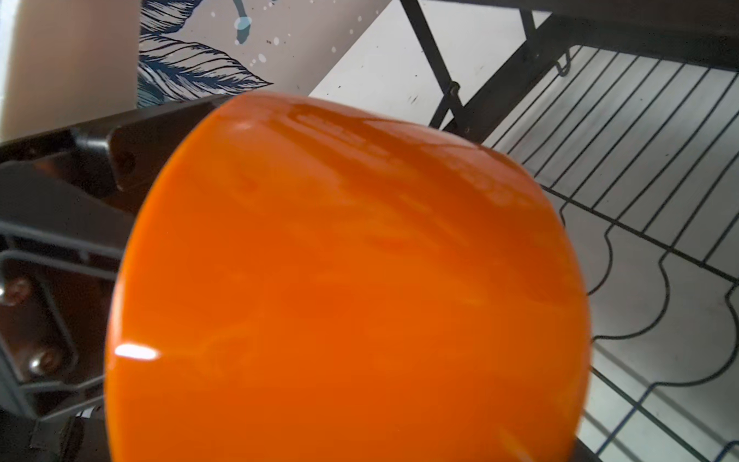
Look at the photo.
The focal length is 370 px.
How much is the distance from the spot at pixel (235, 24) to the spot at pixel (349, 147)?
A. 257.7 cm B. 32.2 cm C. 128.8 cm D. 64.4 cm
D.

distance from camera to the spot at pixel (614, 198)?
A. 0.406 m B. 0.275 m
B.

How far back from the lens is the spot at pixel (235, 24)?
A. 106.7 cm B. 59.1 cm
B.

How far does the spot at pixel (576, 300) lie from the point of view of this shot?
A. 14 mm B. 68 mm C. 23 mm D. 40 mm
B.

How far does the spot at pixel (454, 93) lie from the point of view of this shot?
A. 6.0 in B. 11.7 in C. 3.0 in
B.

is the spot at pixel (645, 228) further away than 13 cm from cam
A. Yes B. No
A.

